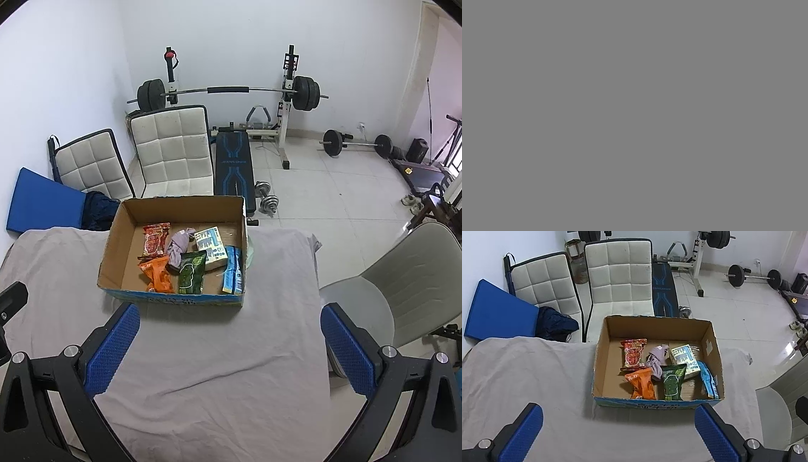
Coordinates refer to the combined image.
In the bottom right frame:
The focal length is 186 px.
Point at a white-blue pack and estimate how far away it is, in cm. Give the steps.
Location: (684, 356)
Edges: (678, 346), (691, 377)
Apparent span = √((691 − 678)² + (377 − 346)²) = 34 px
Actual span ≈ 9.6 cm
Distance from the camera = focal length × actual span ÷ apparent span = 186 × 9.6 ÷ 34 = 52.5 cm
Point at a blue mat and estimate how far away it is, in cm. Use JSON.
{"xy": [498, 313], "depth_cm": 76.7}
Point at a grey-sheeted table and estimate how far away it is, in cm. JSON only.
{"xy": [519, 380], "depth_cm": 56.1}
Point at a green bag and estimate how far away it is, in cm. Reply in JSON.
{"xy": [672, 382], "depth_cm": 46.9}
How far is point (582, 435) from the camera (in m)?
0.460
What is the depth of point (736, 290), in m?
1.848
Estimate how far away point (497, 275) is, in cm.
80.2
